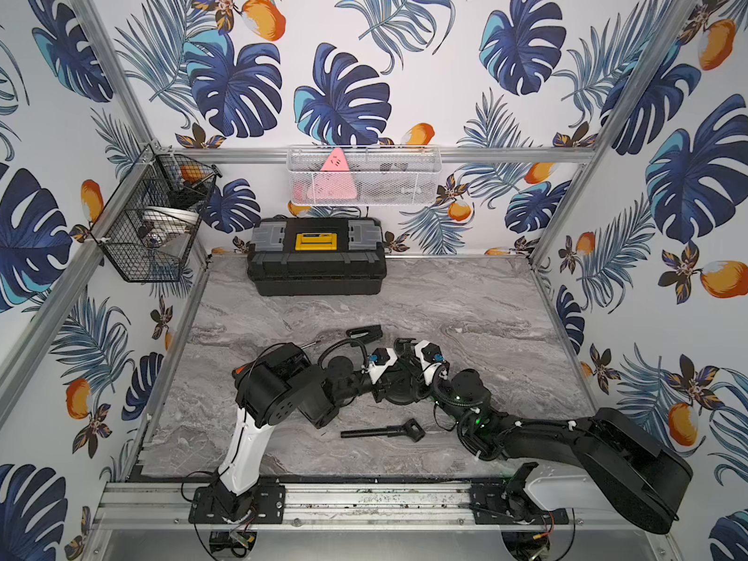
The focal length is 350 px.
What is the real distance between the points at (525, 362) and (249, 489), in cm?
77.6
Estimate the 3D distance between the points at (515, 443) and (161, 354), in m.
0.94
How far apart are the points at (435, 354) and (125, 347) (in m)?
0.74
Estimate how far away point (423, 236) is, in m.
1.21
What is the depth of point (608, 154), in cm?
91.8
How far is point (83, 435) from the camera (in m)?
0.72
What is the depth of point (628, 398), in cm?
85.3
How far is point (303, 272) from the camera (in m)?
1.03
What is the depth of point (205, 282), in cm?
118.5
